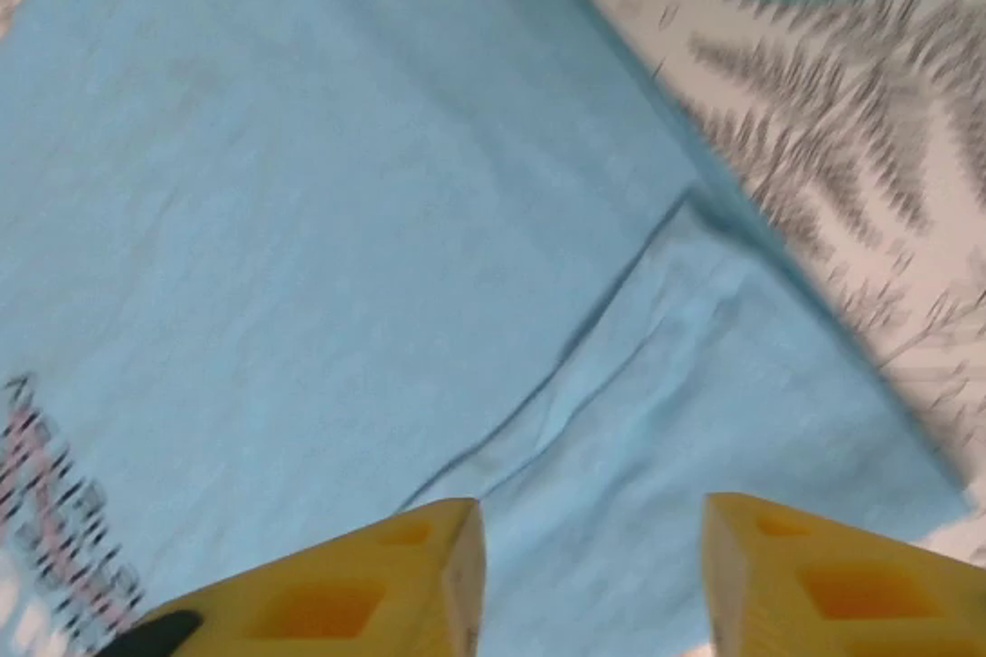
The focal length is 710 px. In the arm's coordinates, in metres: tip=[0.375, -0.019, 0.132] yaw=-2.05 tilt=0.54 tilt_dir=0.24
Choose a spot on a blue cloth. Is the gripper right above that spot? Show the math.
Blue cloth: pixel (368, 241)
Where the gripper would land: (739, 363)
Gap right in the picture ≈ -0.128 m
Gap up in the picture ≈ 0.037 m
Picture right, in the arm's axes = (cos(yaw), sin(yaw)) = (cos(-2.05), sin(-2.05)) = (-0.461, -0.887)
Picture up, in the arm's axes = (-sin(yaw), cos(yaw)) = (0.887, -0.461)
Move = gap right * picture right + gap up * picture up = -0.128 * (-0.461, -0.887) + 0.037 * (0.887, -0.461) = (0.092, 0.096) m
Goal = tip + move = (0.375, -0.019) + (0.092, 0.096) = (0.467, 0.077) m
Length of the move = sqrt(0.092^2 + 0.096^2) = 0.133 m
Lined up (within 0.02 m)? 0.133 >= 0.02, so no
